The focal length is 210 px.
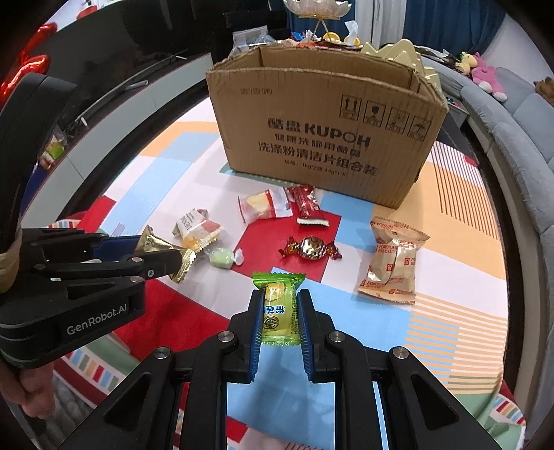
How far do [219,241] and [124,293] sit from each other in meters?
0.17

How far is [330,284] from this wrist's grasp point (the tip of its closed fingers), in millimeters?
88

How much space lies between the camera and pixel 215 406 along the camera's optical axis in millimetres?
43

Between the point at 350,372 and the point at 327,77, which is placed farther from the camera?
the point at 327,77

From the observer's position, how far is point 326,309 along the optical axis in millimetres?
190

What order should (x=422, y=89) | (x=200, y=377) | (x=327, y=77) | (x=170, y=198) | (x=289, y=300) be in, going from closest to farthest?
(x=200, y=377) → (x=289, y=300) → (x=327, y=77) → (x=422, y=89) → (x=170, y=198)

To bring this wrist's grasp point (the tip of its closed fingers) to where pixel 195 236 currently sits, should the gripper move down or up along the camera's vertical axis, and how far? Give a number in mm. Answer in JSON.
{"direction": "up", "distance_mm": 38}

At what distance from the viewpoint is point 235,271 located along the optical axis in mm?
215

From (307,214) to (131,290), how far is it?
0.602 feet

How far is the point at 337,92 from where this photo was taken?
144mm

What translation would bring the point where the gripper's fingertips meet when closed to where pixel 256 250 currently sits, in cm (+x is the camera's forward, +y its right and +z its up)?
(9.7, -2.6, 2.4)

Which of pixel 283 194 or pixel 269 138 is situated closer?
pixel 269 138

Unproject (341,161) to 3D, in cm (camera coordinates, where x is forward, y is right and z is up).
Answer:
(21.0, 6.5, 8.2)

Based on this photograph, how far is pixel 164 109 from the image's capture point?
1.09 m

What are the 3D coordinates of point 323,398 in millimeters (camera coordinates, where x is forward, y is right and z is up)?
(147, 39, -142)

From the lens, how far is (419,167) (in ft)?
0.57

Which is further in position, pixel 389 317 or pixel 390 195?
pixel 390 195

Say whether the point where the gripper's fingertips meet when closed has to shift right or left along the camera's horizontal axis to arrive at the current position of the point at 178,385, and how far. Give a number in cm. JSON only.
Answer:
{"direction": "left", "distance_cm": 3.9}

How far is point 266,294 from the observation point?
0.11 metres

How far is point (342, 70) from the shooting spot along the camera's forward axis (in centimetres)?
22.3

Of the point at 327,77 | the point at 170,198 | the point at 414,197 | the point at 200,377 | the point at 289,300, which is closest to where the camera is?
the point at 200,377

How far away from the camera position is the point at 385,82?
21.4 centimetres

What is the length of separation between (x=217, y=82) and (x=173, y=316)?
244 mm

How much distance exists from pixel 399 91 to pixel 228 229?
0.736 feet

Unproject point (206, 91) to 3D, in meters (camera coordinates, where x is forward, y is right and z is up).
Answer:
(1.419, -0.625, 1.249)

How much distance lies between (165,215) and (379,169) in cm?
27.0

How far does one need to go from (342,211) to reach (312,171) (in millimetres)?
60
